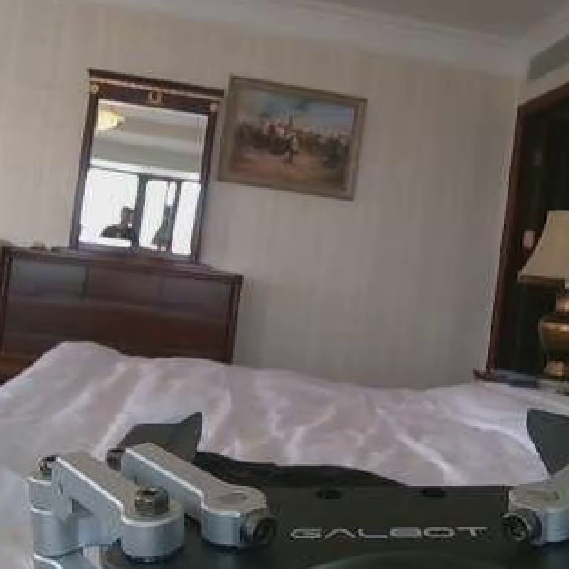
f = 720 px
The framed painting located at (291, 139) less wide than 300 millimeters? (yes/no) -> no
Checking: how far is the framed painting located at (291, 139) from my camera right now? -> 4.108 meters
